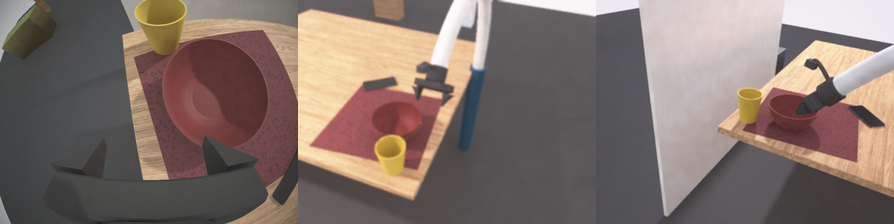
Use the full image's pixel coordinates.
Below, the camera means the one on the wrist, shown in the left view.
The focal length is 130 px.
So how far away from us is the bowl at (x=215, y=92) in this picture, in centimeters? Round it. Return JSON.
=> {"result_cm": 25}
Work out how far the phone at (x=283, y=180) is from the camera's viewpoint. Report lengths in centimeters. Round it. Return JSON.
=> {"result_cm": 18}
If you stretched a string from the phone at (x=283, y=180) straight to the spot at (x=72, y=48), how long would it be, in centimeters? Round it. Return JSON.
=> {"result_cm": 183}
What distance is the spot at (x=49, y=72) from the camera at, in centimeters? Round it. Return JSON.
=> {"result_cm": 125}
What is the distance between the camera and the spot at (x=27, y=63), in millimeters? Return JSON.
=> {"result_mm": 1434}
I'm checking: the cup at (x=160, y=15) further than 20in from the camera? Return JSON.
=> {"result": false}
